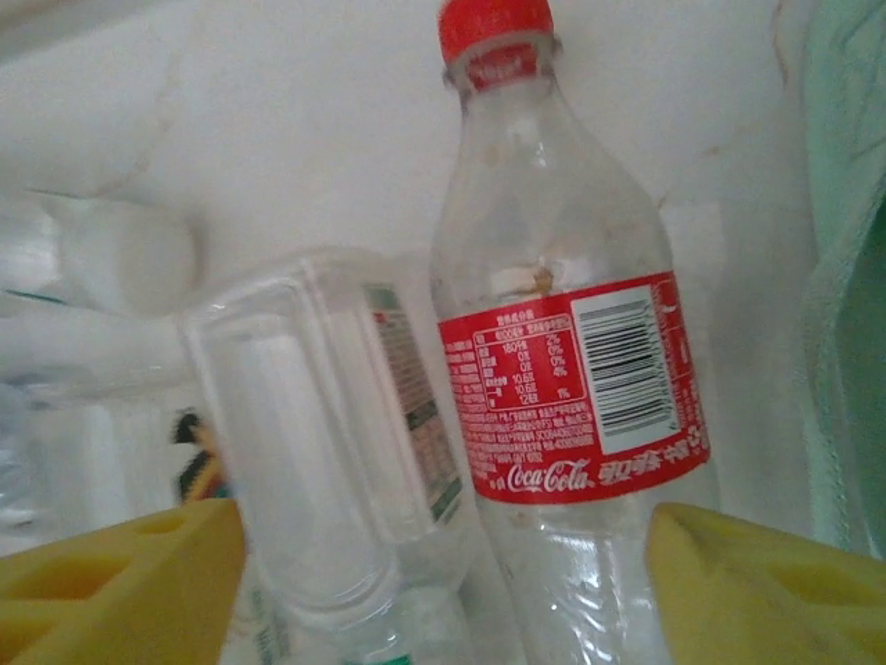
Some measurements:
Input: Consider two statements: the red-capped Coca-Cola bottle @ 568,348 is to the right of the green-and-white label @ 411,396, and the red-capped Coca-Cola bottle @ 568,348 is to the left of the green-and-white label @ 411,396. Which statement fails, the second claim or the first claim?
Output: the second claim
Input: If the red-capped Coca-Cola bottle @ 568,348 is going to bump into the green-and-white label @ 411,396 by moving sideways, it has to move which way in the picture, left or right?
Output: left
